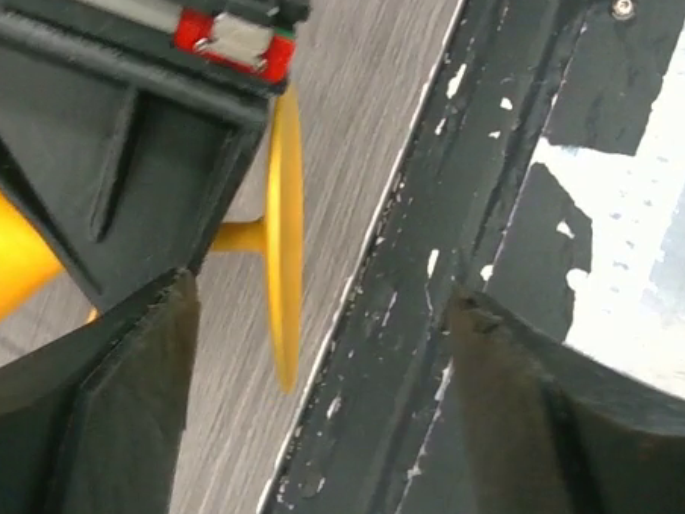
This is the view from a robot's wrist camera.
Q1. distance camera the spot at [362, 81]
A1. 0.351 m

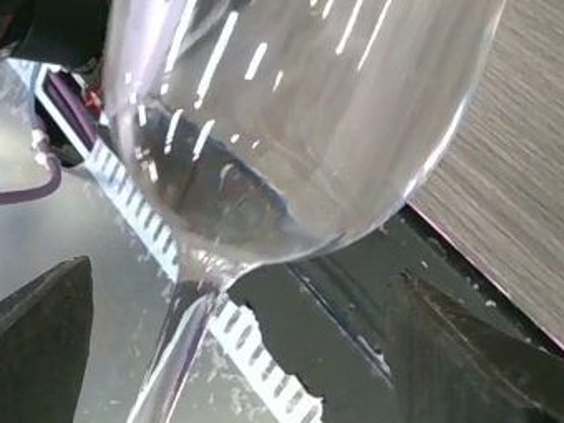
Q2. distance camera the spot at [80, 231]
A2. 0.475 m

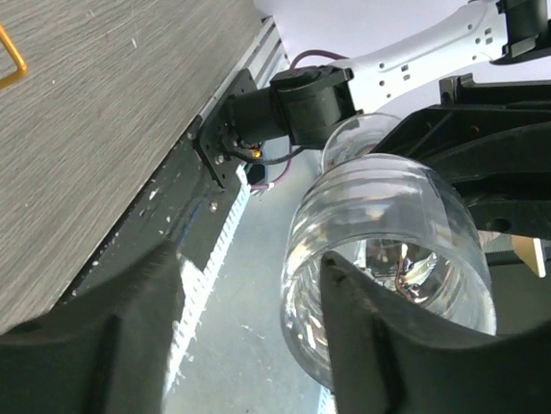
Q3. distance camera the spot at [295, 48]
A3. 0.763 m

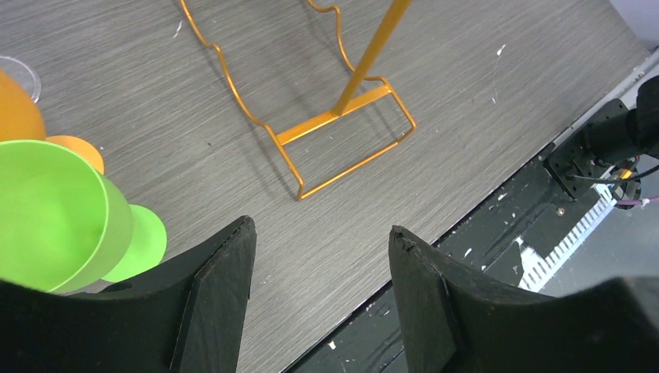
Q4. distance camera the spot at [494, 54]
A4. 0.496 m

